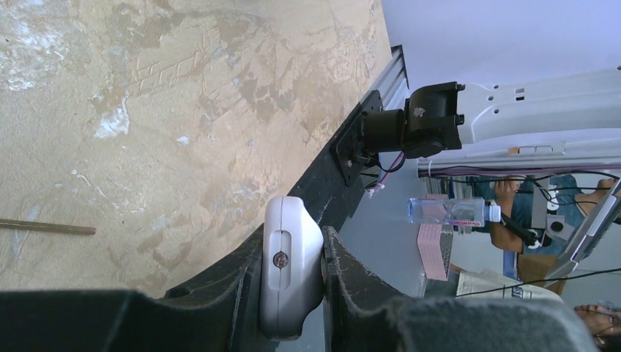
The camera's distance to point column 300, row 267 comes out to 0.10 m.
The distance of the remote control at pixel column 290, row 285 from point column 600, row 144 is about 0.78 m.
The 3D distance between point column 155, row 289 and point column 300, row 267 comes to 0.15 m.
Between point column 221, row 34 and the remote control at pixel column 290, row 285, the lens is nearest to the remote control at pixel column 290, row 285.
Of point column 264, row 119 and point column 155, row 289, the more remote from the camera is point column 264, row 119.
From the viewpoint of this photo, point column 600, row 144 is 0.62 m away.
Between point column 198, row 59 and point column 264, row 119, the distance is 0.08 m.
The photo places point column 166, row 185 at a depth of 0.21 m.
